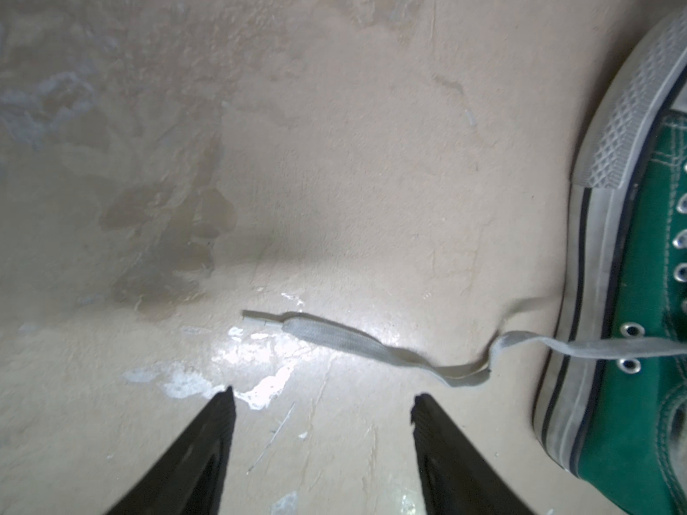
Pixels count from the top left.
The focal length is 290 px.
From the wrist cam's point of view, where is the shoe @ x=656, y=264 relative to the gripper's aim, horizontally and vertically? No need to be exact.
right by 7 inches and up by 0 inches
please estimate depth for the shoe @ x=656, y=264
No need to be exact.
6 inches
